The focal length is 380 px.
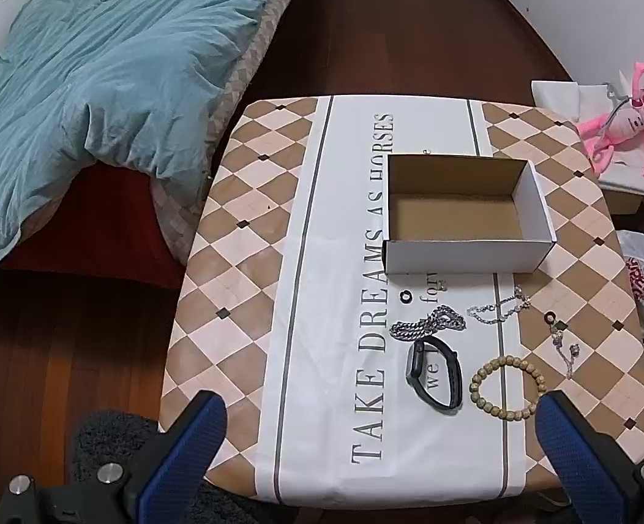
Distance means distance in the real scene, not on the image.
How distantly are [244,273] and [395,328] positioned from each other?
18.9cm

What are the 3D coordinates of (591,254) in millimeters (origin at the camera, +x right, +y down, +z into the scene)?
(342, -14, 392)

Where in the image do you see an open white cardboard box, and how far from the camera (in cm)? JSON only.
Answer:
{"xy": [468, 256], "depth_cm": 37.0}

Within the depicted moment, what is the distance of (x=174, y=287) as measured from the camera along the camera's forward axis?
2.438 ft

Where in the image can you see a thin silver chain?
(497, 309)

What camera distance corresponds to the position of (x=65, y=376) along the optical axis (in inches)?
35.13

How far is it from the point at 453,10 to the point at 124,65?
6.179ft

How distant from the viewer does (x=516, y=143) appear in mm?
497

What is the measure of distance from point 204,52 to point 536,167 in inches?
22.30

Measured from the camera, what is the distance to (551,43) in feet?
4.052

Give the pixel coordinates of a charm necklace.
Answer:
(565, 350)

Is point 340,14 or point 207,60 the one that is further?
point 340,14

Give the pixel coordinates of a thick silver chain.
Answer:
(425, 327)

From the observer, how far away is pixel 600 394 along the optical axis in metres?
0.308

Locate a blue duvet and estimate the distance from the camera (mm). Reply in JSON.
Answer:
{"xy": [100, 81], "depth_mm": 452}

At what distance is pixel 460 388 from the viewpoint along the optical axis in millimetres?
338

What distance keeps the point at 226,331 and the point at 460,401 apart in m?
0.261

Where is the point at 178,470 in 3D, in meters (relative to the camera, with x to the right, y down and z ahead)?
(-0.038, 0.051, 0.079)

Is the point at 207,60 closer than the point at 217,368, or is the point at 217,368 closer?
the point at 217,368

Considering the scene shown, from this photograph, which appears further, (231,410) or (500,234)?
(500,234)

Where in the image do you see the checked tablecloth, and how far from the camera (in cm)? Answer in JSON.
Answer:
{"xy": [252, 234], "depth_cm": 47.1}

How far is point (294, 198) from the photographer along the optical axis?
1.609 ft

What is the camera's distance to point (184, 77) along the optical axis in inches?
19.78
